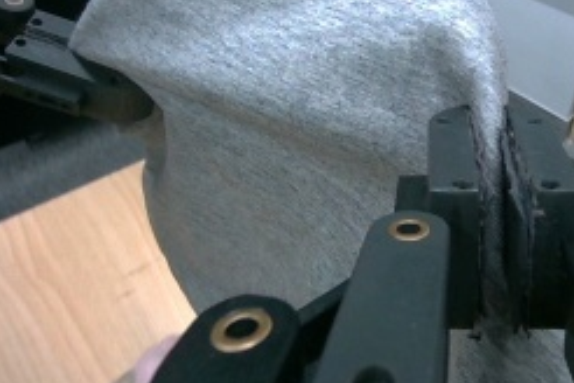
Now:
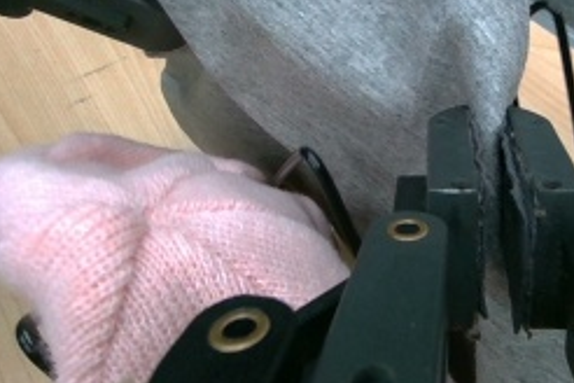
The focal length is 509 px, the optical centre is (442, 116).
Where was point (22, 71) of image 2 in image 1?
[83, 272]
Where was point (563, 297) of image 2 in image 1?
on the gripper
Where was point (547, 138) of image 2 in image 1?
on the gripper
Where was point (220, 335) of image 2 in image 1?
on the gripper
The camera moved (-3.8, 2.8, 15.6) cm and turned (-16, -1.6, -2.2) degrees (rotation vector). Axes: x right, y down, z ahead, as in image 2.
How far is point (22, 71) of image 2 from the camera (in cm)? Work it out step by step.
In image 1: (83, 272)
Lens distortion: small
Corrected for the turn = (83, 272) rotated by (16, 1.6, 2.2) degrees = (115, 111)
Disparity in x = 115 − 22 = 93 px
Pixels from centre = 115 − 442 = -327 px
Depth = (focal length × move right − pixels from centre × move ahead) / disparity = (509 × (-3.8) − (-327) × 15.6) / 93 = (-1934.2 − (-5101.2)) / 93 = 3167 / 93 = 34.1 cm
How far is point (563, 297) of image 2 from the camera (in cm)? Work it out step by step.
In image 1: it moves with the camera, so can't triangulate
Estimated depth ≈ 7.9 cm
